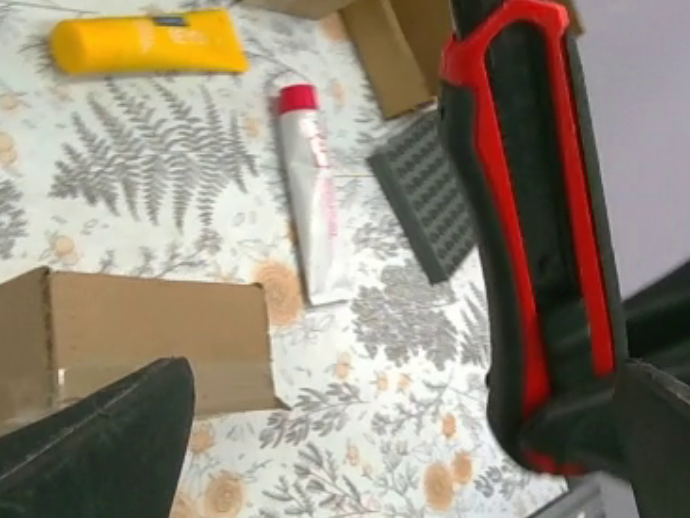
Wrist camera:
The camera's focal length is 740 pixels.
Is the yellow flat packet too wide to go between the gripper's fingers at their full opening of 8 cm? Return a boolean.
false
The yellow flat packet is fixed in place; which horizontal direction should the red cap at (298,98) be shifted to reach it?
left
